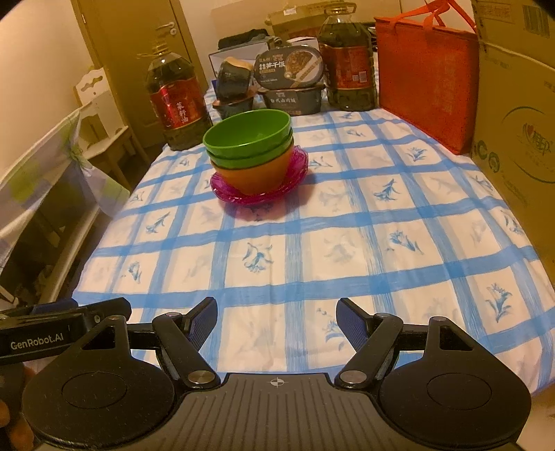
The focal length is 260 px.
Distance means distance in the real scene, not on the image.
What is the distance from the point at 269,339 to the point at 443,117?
1.897 ft

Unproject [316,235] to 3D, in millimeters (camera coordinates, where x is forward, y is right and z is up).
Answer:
(391, 61, 8)

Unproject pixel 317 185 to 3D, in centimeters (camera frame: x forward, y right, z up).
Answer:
(47.0, 7.6, 10.1)

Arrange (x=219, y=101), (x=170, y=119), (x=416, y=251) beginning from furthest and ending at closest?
(x=219, y=101), (x=170, y=119), (x=416, y=251)

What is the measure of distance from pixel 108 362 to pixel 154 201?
57.4cm

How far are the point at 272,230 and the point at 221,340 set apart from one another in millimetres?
190

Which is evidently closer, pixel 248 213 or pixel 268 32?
pixel 248 213

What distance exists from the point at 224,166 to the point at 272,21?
1.486m

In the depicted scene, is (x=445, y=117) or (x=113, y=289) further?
(x=445, y=117)

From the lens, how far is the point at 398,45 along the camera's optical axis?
45.5cm

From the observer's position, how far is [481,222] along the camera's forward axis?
1.073 feet

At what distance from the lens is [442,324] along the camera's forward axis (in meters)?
0.076

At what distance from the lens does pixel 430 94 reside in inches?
17.82

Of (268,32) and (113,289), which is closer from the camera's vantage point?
(113,289)

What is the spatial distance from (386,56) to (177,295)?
748 millimetres

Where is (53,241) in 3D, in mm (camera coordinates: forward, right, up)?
(1168, -1369, -10)

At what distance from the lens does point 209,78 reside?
1732 millimetres

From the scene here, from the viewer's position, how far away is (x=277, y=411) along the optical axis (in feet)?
0.153

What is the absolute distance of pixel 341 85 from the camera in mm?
640

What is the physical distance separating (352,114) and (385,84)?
0.141 metres

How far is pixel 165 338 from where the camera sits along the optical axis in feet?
0.248

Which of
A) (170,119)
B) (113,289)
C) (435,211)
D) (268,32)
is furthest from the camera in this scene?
(268,32)

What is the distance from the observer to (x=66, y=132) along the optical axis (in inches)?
26.69
